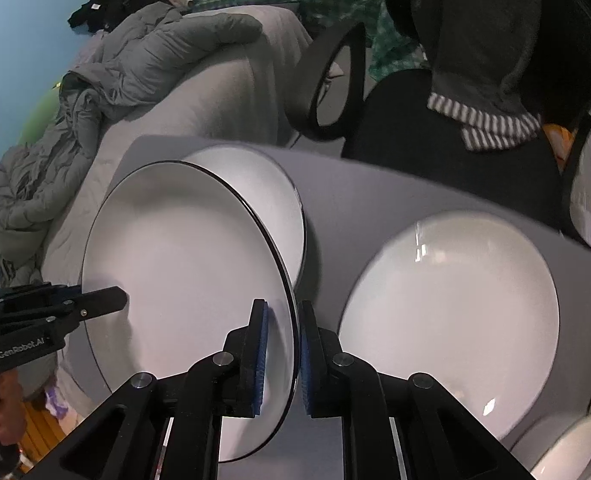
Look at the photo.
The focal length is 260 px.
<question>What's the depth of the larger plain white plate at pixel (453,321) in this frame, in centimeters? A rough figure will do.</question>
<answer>15 cm.</answer>
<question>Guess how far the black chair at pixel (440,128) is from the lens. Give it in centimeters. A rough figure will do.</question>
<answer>42 cm.</answer>
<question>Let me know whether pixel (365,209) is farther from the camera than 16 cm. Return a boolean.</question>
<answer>True</answer>
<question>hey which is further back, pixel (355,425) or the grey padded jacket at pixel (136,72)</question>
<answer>The grey padded jacket at pixel (136,72).</answer>
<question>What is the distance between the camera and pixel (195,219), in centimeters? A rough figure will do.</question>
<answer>14 cm.</answer>
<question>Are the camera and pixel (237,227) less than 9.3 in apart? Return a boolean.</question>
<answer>True</answer>
